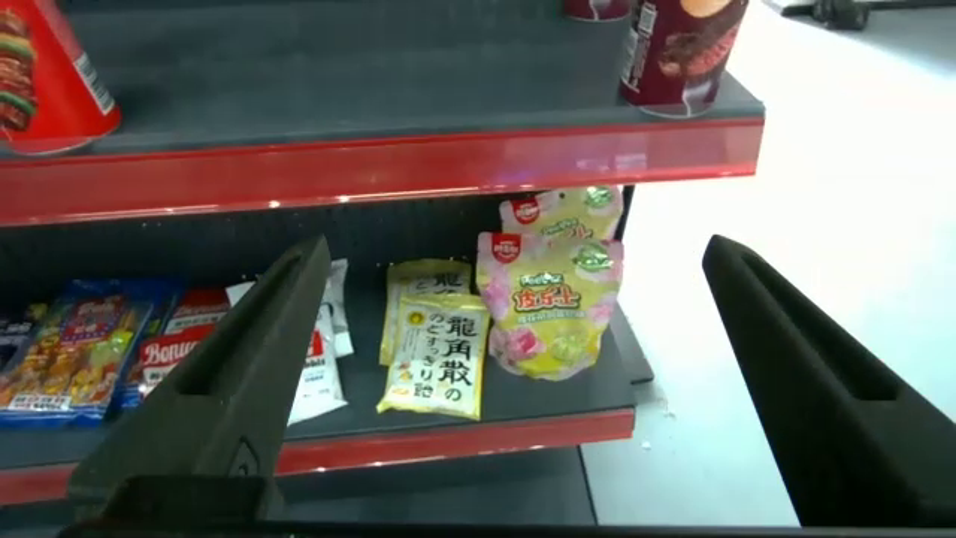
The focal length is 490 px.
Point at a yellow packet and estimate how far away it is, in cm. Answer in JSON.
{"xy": [432, 359], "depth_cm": 68.2}
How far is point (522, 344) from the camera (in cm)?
65.5
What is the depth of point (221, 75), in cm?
39.3
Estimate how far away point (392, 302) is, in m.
0.752
